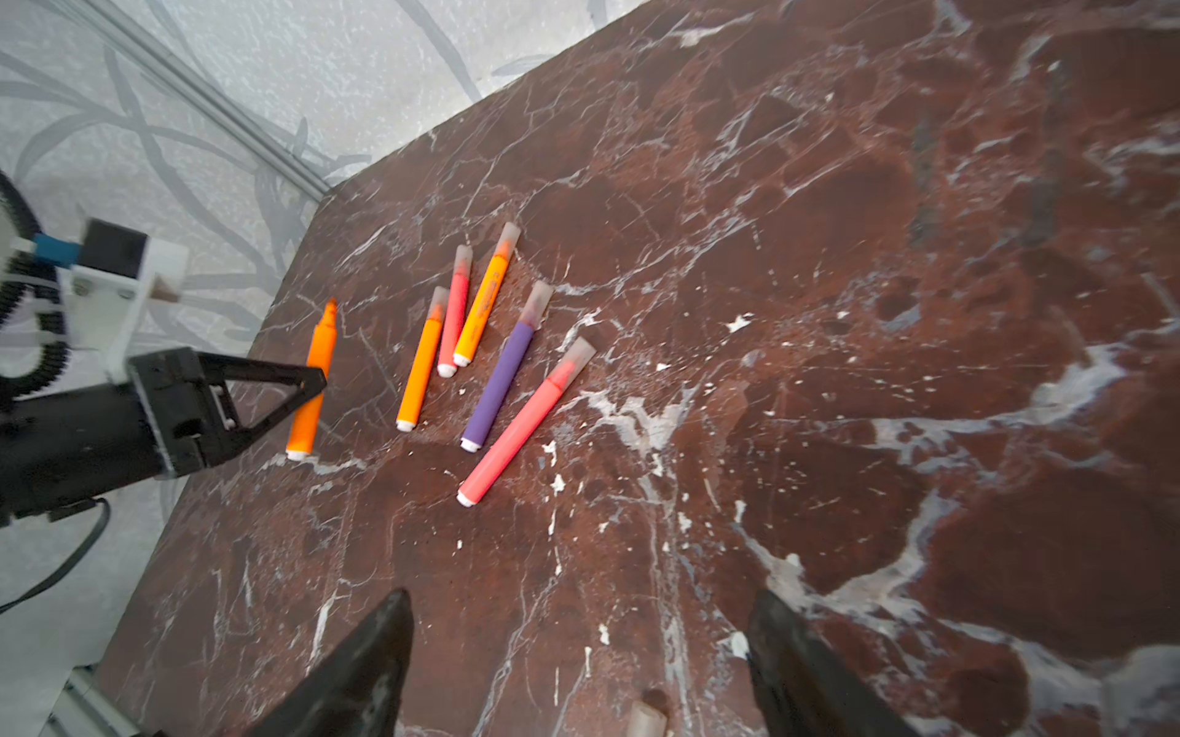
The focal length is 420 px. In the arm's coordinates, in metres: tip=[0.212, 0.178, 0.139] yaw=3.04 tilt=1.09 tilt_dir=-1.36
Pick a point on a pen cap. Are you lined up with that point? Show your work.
Pen cap: at (538, 298)
Going straight down, the gripper lands at: (717, 620)
Offset right in the picture ≈ -0.097 m
Offset up in the picture ≈ 0.210 m
Picture right, in the arm's axes = (cos(yaw), sin(yaw)) = (cos(3.04), sin(3.04)) = (-0.995, 0.101)
Picture up, in the arm's axes = (-sin(yaw), cos(yaw)) = (-0.101, -0.995)
Move = offset right × picture right + offset up × picture up = -0.097 × (-0.995, 0.101) + 0.210 × (-0.101, -0.995) = (0.075, -0.219) m
Goal = tip + move = (0.212, 0.178) + (0.075, -0.219) = (0.287, -0.041) m
Length of the move = √(0.075² + (-0.219)²) = 0.231 m
Lined up (within 0.02 m)? 0.231 ≥ 0.02, so no
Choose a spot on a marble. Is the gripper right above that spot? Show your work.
Marble: at (845, 210)
Going straight down, the gripper lands at: (717, 620)
Offset right in the picture ≈ 0.109 m
Offset up in the picture ≈ 0.190 m
Picture right, in the arm's axes = (cos(yaw), sin(yaw)) = (cos(3.04), sin(3.04)) = (-0.995, 0.101)
Picture up, in the arm's axes = (-sin(yaw), cos(yaw)) = (-0.101, -0.995)
Move = offset right × picture right + offset up × picture up = 0.109 × (-0.995, 0.101) + 0.190 × (-0.101, -0.995) = (-0.128, -0.178) m
Goal = tip + move = (0.212, 0.178) + (-0.128, -0.178) = (0.084, 0.000) m
Length of the move = √((-0.128)² + (-0.178)²) = 0.219 m
Lined up (within 0.02 m)? 0.219 ≥ 0.02, so no
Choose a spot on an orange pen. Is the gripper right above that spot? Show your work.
Orange pen: at (432, 331)
Going straight down, the gripper lands at: (717, 620)
Offset right in the picture ≈ -0.215 m
Offset up in the picture ≈ 0.223 m
Picture right, in the arm's axes = (cos(yaw), sin(yaw)) = (cos(3.04), sin(3.04)) = (-0.995, 0.101)
Picture up, in the arm's axes = (-sin(yaw), cos(yaw)) = (-0.101, -0.995)
Move = offset right × picture right + offset up × picture up = -0.215 × (-0.995, 0.101) + 0.223 × (-0.101, -0.995) = (0.191, -0.244) m
Goal = tip + move = (0.212, 0.178) + (0.191, -0.244) = (0.403, -0.066) m
Length of the move = √(0.191² + (-0.244)²) = 0.310 m
Lined up (within 0.02 m)? 0.310 ≥ 0.02, so no
